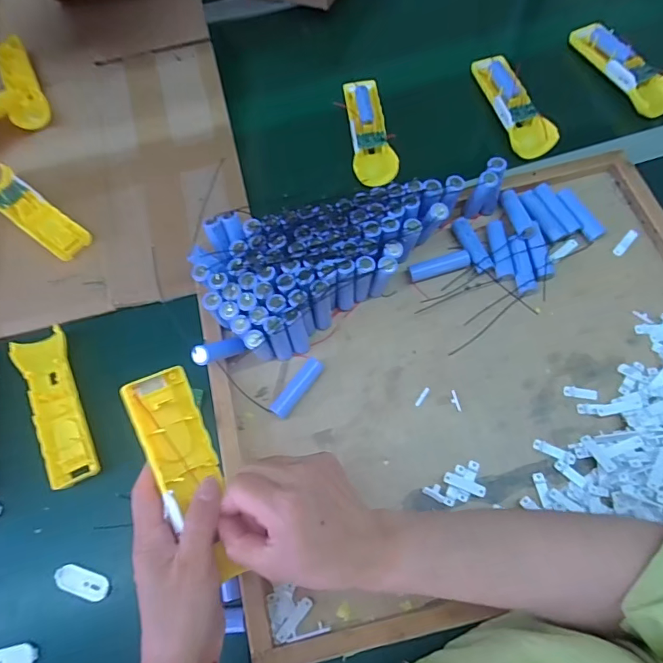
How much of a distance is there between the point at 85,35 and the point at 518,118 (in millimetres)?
636

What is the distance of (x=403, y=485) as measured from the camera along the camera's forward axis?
16.14 inches

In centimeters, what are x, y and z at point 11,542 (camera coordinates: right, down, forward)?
(-29.5, 19.5, 41.6)

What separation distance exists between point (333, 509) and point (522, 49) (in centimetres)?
90.6

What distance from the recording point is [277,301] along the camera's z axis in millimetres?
414

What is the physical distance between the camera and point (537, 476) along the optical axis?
15.90 inches

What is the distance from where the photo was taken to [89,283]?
1.639 feet

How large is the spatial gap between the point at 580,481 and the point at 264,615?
0.959ft

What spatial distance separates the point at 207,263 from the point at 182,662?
0.309m

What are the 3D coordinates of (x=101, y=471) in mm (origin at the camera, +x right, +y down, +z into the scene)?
(-222, 135, 436)

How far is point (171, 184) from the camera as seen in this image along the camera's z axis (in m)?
0.540

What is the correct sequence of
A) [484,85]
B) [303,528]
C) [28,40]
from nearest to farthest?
1. [303,528]
2. [484,85]
3. [28,40]

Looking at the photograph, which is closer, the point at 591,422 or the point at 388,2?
the point at 591,422

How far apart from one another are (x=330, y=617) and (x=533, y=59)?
93.1 cm

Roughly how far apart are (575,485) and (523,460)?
0.045m

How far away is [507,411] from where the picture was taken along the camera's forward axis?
0.427 meters

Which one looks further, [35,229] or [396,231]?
[35,229]

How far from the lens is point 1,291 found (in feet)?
1.623

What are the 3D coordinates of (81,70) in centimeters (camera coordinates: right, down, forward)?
(-35.1, -36.5, 63.2)

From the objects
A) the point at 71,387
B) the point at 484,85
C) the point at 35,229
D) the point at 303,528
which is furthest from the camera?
the point at 484,85

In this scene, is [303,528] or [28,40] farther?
[28,40]

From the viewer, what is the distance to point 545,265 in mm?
458

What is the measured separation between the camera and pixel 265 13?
0.683 m
